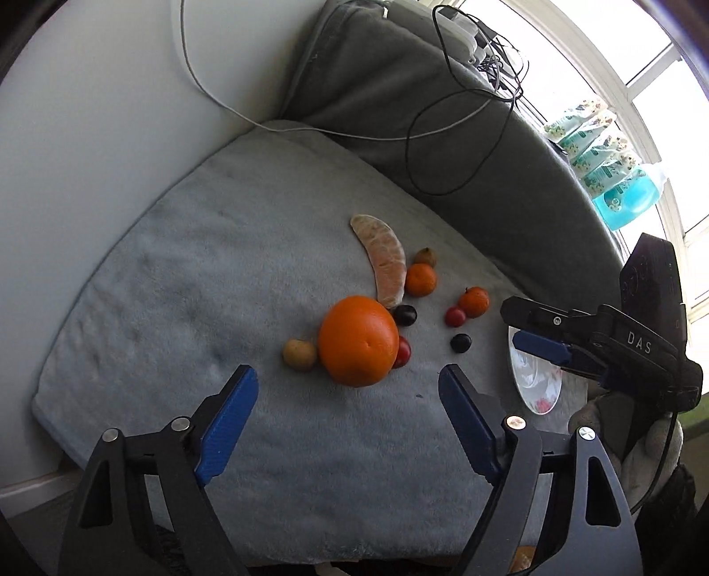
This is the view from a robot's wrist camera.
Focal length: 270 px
If a banner gradually covered the image from the top down, which of the pale round fruit at (299,352) or the peeled citrus segment at (382,247) would be hidden first? the peeled citrus segment
Rejecting the object shown lower in the frame, which of the large round orange at (358,340) or the peeled citrus segment at (382,247) would be chosen? the peeled citrus segment
If the camera may only move in a straight line, which of the peeled citrus segment at (382,247) or the large round orange at (358,340) is the longer trip to bump? the peeled citrus segment
Would nudging the camera rightward bring the grey cloth at (239,261) closer to the middle of the view? no
